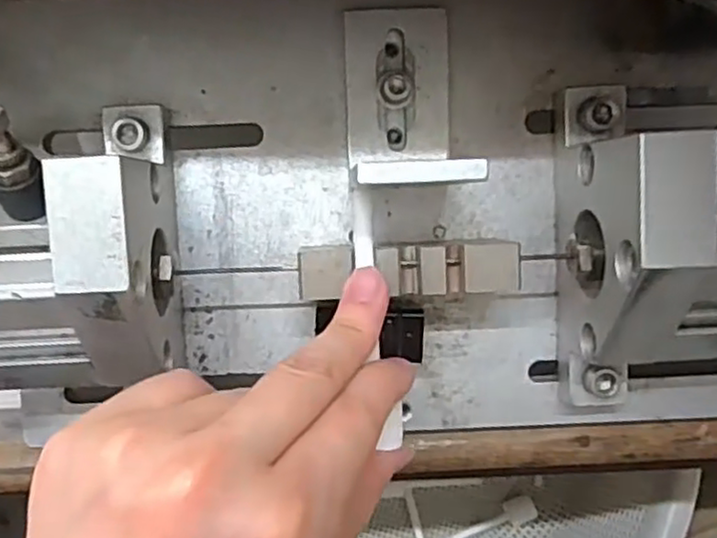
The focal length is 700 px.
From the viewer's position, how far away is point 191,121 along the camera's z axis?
24.6cm

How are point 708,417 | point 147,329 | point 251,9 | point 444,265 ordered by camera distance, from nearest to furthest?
point 147,329
point 444,265
point 251,9
point 708,417

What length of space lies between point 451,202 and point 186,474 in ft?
0.48

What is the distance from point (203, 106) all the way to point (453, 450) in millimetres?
156

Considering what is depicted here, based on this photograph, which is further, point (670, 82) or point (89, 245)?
point (670, 82)

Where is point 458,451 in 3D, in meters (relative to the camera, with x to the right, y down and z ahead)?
(0.038, 0.069, 0.268)

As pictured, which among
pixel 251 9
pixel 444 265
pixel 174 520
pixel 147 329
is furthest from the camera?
pixel 251 9

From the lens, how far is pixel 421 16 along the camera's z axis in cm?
24.1

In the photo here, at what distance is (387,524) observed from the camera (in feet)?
1.74

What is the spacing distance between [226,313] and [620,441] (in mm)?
156

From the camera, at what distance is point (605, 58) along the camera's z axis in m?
0.25

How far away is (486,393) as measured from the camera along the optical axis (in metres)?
0.26

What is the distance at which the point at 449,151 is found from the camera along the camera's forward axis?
251mm

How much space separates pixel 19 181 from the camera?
0.594ft

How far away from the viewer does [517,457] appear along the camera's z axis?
0.884ft

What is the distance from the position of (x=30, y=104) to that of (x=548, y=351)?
205 mm

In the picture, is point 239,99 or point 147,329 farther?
point 239,99

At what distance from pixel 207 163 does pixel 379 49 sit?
0.07m

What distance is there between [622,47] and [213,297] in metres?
0.17

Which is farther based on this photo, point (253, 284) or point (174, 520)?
point (253, 284)

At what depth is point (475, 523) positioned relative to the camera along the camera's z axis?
539mm

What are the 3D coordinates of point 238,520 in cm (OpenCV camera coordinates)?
(-2.4, 5.0, 13.9)

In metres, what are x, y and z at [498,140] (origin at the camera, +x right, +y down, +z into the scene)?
(0.049, -0.046, 0.252)
